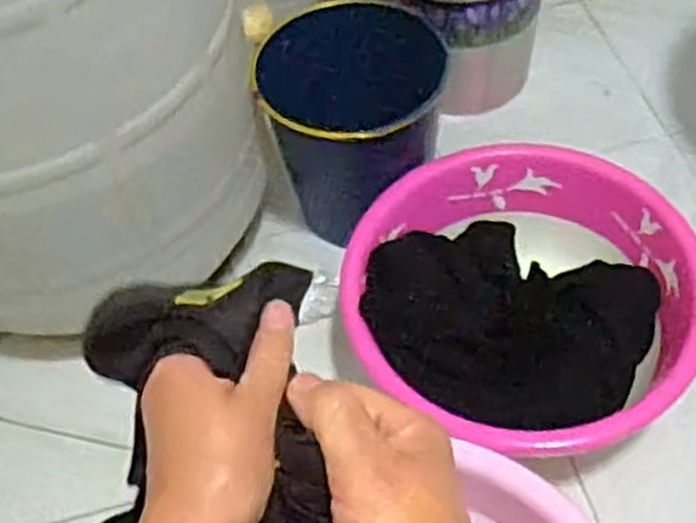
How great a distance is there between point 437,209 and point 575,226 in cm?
15.8

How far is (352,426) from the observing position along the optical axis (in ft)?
1.037

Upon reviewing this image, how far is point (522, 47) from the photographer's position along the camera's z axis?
1123 mm

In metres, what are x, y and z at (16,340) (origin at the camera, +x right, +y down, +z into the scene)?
(-0.387, 0.092, 1.021)

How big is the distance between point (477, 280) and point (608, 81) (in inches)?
17.15

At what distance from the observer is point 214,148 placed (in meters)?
0.854

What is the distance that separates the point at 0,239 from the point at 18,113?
17.5 cm

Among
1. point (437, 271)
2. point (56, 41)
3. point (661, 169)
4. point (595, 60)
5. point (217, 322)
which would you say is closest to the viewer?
point (217, 322)

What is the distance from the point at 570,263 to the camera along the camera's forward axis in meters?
0.927

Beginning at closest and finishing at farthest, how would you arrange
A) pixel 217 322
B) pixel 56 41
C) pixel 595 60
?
1. pixel 217 322
2. pixel 56 41
3. pixel 595 60

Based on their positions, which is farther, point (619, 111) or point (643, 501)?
point (619, 111)

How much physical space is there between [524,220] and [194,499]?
707 mm

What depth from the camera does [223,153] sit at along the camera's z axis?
34.53 inches

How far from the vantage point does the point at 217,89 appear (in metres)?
0.819

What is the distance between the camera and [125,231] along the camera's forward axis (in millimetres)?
852

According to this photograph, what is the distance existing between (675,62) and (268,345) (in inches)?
37.94

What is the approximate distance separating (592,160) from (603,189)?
0.112ft

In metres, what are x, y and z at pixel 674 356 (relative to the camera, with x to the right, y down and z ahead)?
(0.315, 0.091, 0.816)

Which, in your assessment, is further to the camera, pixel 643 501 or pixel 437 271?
pixel 437 271

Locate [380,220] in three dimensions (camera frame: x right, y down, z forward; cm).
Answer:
(3.5, -4.4, 90.7)

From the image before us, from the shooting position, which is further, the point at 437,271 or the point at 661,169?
the point at 661,169

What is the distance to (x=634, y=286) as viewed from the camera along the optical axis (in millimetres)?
892

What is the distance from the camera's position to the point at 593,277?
2.976 ft
